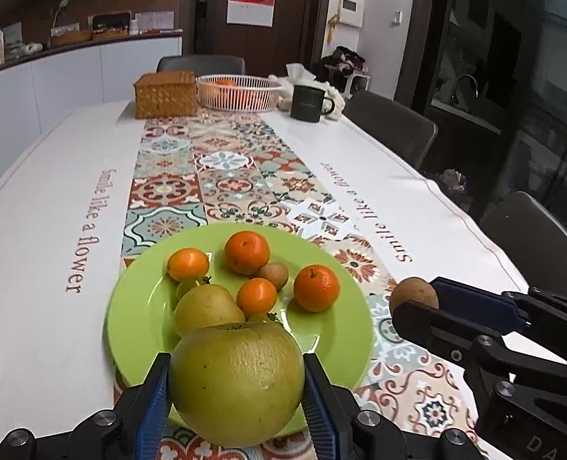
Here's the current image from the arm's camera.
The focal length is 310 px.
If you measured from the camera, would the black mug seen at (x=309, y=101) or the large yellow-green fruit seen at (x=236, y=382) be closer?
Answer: The large yellow-green fruit.
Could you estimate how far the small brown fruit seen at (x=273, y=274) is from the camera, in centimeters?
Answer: About 26.4 cm.
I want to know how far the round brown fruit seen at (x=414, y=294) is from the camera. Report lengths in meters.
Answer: About 0.129 m.
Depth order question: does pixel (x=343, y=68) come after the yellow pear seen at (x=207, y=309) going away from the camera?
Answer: Yep.
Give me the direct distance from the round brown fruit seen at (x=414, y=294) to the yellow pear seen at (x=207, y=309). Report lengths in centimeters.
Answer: About 13.0 cm.
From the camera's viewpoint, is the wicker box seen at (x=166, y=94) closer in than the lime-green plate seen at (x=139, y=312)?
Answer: Nope.
